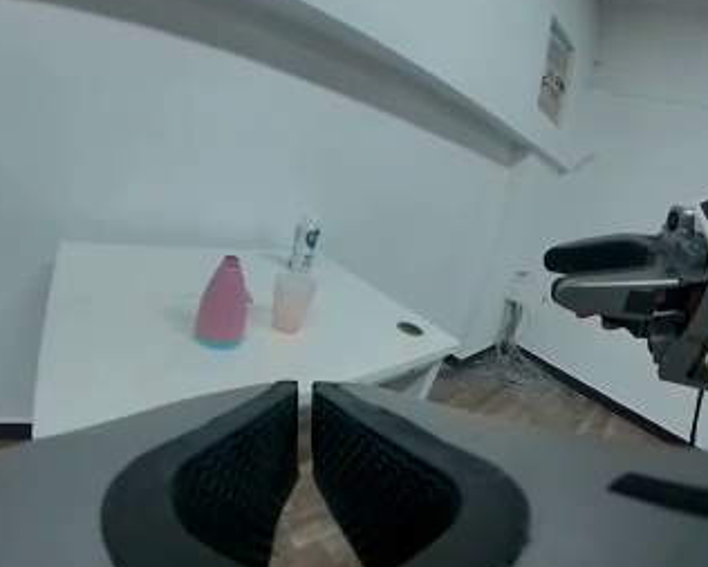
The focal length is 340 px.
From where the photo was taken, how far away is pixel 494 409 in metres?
2.052

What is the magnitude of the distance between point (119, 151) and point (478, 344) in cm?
247.5

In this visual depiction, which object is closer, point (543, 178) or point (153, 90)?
point (153, 90)

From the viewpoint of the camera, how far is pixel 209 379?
0.463 metres

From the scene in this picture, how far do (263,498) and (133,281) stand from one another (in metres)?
0.690

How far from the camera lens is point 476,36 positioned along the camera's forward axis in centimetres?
113.2

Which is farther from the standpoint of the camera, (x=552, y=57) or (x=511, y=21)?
(x=552, y=57)

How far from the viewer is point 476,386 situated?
2.229 metres

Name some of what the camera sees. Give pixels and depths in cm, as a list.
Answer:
- container (222,303): 51.2 cm

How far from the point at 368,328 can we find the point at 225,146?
644 millimetres

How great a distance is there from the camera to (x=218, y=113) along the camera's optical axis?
0.817 metres

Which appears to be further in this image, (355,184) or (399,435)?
(355,184)

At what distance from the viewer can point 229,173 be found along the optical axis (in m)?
0.918

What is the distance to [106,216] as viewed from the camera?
2.454 ft

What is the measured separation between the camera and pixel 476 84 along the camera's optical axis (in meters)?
1.241

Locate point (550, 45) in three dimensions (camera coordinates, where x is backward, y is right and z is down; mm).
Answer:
(-1580, 1221, -1344)

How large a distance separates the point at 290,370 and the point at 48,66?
0.883 metres

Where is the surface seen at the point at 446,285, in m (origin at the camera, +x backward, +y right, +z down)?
(-1.974, 0.541, 0.020)
